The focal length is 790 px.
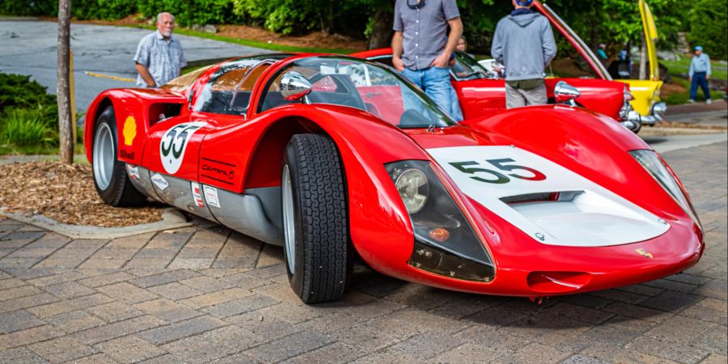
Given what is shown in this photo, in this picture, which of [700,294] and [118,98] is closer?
[700,294]

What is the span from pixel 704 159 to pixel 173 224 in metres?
6.38

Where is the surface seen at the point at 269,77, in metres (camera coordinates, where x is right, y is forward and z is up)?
(-0.52, 4.34, 0.58)

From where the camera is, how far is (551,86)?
7602mm

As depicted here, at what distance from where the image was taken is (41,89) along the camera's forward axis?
971 cm

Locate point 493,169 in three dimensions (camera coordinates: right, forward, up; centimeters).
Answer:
(59, 360, 6)

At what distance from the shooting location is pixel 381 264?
10.7 feet

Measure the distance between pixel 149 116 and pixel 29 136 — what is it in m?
3.78

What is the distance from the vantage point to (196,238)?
475cm

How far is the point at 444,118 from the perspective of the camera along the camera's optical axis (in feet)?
14.3

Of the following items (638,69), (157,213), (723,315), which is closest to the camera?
(723,315)

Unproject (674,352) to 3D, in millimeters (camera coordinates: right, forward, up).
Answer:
(1196, 3041, -657)

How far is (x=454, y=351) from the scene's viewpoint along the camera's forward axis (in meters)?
2.96

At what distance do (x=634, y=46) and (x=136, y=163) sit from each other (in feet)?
112

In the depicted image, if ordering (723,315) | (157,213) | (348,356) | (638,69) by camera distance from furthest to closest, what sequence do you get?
(638,69) → (157,213) → (723,315) → (348,356)

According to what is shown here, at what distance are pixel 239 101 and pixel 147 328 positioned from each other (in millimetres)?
1731

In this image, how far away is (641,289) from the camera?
3.91 meters

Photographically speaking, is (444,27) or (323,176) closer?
(323,176)

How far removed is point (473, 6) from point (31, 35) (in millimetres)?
13613

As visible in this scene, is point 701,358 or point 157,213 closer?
point 701,358

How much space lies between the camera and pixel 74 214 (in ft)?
17.3

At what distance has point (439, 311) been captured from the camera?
11.4 ft

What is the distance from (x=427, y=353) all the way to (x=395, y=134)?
96cm
